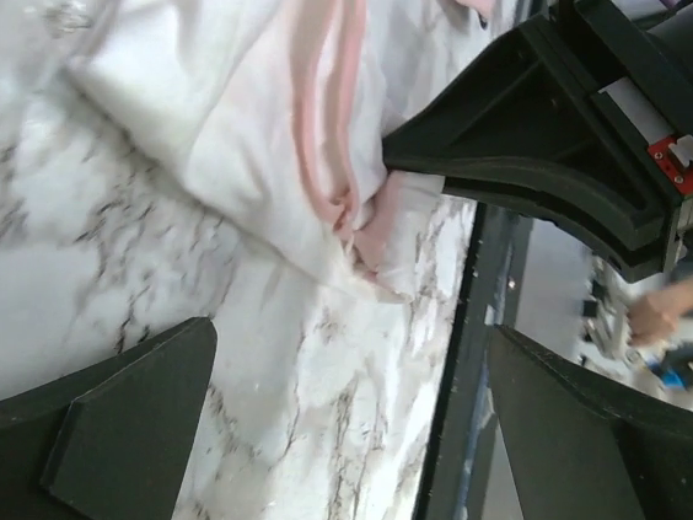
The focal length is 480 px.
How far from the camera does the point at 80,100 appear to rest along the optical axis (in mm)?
123

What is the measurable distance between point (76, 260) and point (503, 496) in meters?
0.48

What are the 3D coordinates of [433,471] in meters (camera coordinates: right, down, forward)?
(0.062, 0.151, 0.336)

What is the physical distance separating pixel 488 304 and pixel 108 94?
1.114 feet

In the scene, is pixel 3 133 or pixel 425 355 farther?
pixel 425 355

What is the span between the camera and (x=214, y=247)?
0.16 m

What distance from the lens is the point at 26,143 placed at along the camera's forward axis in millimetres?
113

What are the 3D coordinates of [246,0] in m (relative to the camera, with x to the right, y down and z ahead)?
(-0.030, -0.078, 0.148)

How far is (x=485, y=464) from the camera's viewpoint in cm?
41.6

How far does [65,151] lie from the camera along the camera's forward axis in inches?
4.74

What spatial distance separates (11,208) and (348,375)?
15.7 centimetres

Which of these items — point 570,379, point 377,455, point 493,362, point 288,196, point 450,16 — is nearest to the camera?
point 570,379

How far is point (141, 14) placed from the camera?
0.407 ft

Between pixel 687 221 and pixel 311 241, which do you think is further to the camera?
pixel 311 241

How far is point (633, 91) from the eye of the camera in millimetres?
155

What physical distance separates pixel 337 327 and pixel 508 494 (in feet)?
1.26

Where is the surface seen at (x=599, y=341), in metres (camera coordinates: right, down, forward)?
(0.535, 0.172, 0.990)

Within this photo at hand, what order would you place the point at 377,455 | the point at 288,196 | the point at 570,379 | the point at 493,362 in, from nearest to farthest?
1. the point at 570,379
2. the point at 493,362
3. the point at 288,196
4. the point at 377,455

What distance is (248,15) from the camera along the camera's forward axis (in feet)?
0.49

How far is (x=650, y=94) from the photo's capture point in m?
0.15

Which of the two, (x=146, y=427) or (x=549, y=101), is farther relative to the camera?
(x=549, y=101)

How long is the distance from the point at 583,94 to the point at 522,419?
0.12 meters

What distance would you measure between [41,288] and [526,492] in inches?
4.89
